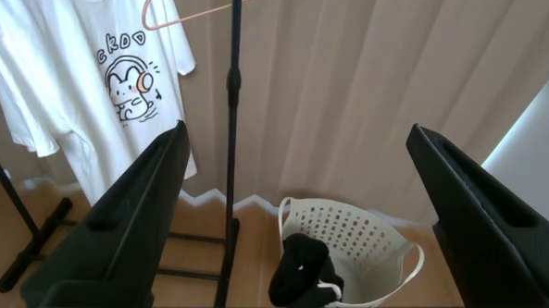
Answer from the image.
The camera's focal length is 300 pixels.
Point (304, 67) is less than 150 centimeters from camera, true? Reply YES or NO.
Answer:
YES.
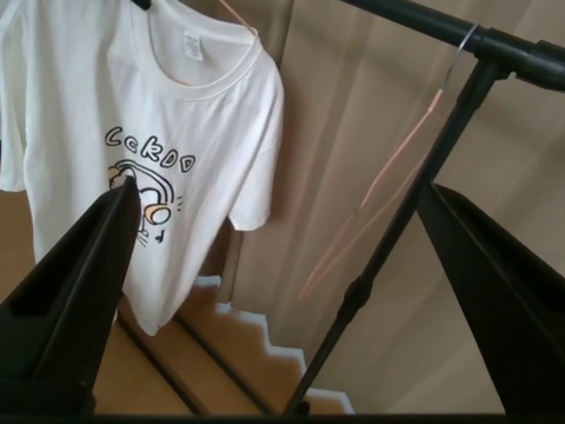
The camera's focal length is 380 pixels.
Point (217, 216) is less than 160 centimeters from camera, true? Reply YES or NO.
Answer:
YES.
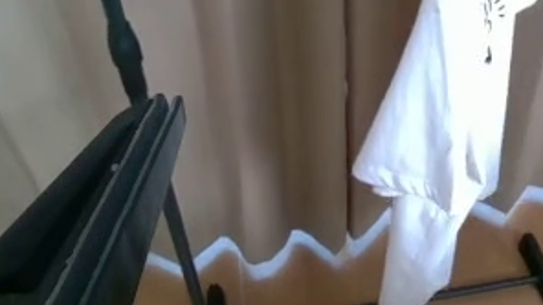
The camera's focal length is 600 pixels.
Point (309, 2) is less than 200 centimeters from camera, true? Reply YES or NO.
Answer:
YES.
